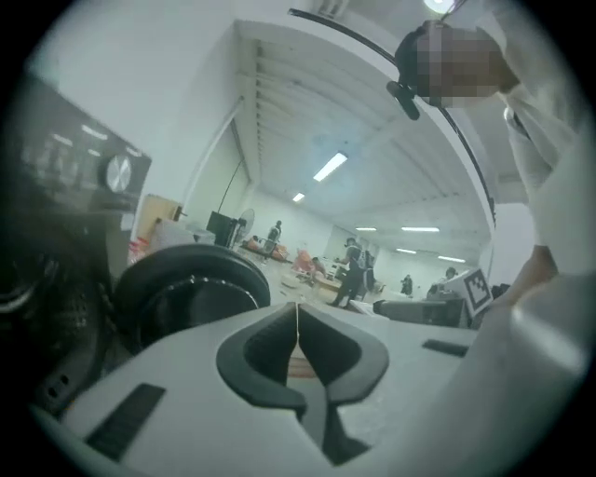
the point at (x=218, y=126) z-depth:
57 inches
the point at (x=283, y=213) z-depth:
247 inches
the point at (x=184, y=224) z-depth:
57 inches
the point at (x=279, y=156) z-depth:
131 inches
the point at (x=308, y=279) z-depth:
171 inches
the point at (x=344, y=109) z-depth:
57 inches
